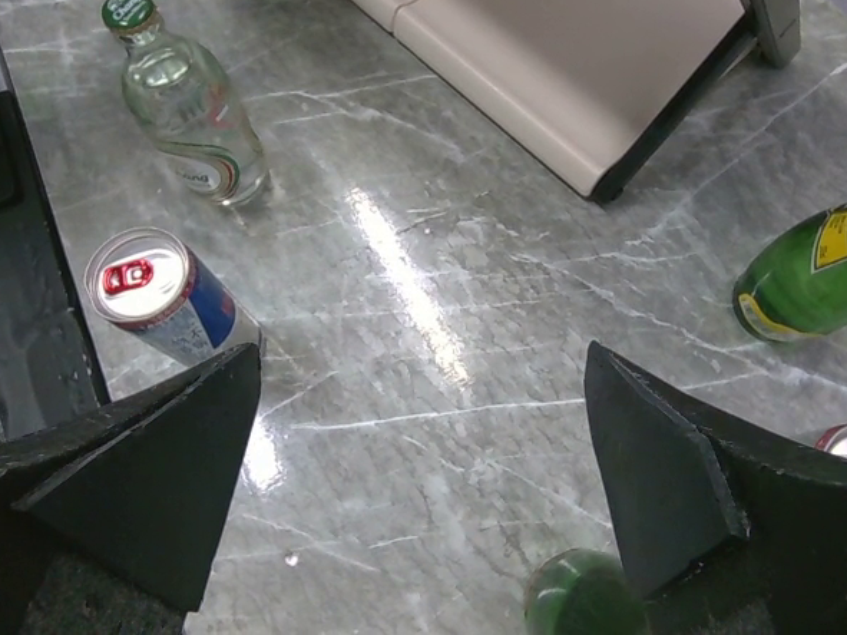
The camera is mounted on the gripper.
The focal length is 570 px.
Prompt: When the green cap at (x=128, y=10) is dragged toward the photo's centre, which side of it trails, left or right?
Response: left

Prompt: If the goal is to get the green bottle at (x=579, y=595) nearer the photo's vertical midline, should I tap its right or left side?
Response: right

Prompt: If the image were mirrored left-to-right, which side would the green bottle at (x=579, y=595) be on relative to the green cap at (x=128, y=10), right or left?
Response: left

Prompt: With y pointing up, when moving the mouse from the green cap at (x=128, y=10) to the green bottle at (x=579, y=595), is the vertical offset negative or positive?
Response: negative

